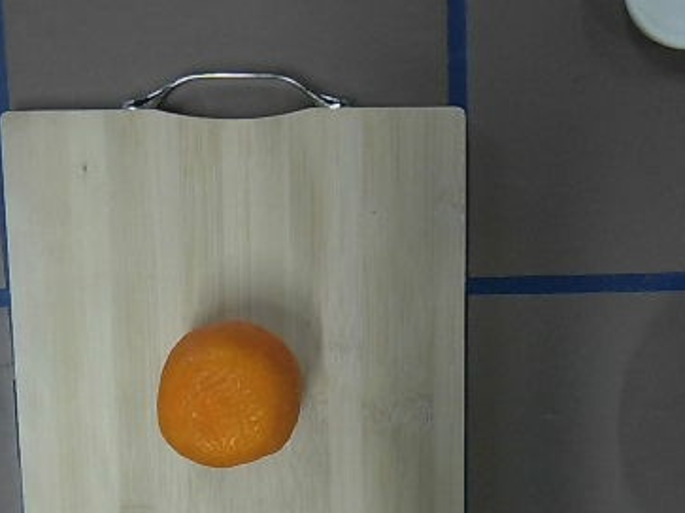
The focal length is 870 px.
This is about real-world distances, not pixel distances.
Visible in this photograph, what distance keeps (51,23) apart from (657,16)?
291mm

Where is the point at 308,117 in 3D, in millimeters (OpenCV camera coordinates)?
(-17, -67, 428)

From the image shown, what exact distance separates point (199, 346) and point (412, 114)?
151 millimetres

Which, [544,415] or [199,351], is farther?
[544,415]

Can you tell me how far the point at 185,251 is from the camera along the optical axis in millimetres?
438

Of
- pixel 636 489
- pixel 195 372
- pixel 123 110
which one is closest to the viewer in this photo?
pixel 195 372

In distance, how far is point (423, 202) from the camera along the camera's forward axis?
43.1cm

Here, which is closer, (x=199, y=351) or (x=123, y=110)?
(x=199, y=351)

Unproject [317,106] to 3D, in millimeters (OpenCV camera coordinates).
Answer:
(-12, -74, 435)

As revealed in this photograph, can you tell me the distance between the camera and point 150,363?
44.6 centimetres

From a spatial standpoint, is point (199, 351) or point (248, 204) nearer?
point (199, 351)

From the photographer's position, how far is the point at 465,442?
0.456m

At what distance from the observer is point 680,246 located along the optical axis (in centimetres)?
44.5

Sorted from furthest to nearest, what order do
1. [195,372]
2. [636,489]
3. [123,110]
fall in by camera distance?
[636,489] > [123,110] > [195,372]

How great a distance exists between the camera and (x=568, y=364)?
1.484 ft

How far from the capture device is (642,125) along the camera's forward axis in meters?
0.436

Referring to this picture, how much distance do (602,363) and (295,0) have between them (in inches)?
9.42

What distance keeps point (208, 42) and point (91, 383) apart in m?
0.183

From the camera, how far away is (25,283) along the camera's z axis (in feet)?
1.440

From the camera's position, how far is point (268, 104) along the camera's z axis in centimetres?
43.6

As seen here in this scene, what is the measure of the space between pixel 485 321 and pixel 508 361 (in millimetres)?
24

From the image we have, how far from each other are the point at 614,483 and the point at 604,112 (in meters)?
0.194

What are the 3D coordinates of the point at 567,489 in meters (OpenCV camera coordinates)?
(0.120, 0.124, 0.461)
